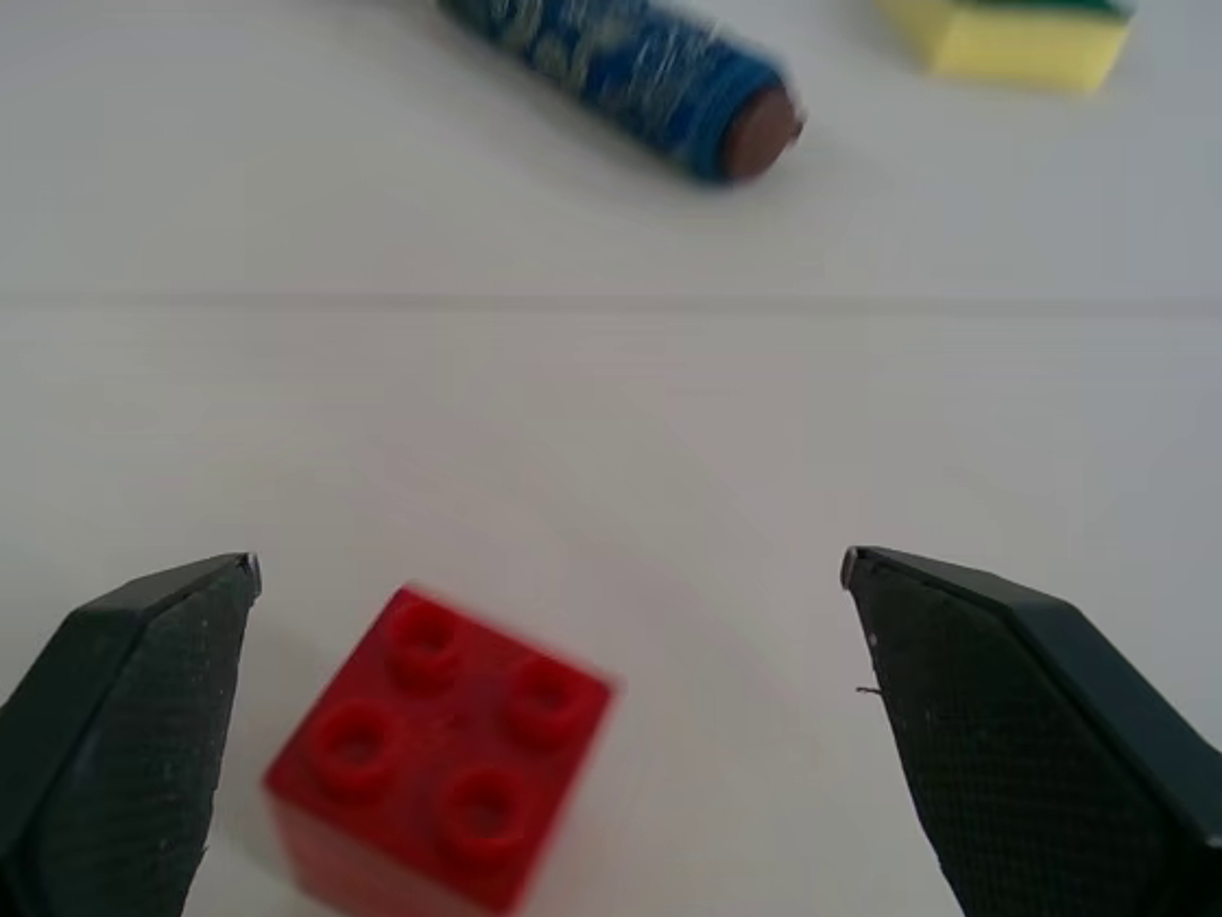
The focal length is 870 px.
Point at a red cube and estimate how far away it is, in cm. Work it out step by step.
Location: (444, 773)
Edges: (305, 719), (551, 836)
Apparent size = sqrt((551 - 305)**2 + (836 - 719)**2) = 272 px
Physical size ~ 3.3 cm
Depth = focal length * physical size / apparent size = 870 * 3.3 / 272 = 10.6 cm
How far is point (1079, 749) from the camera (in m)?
0.06
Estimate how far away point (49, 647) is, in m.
0.07
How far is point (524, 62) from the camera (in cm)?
28.7
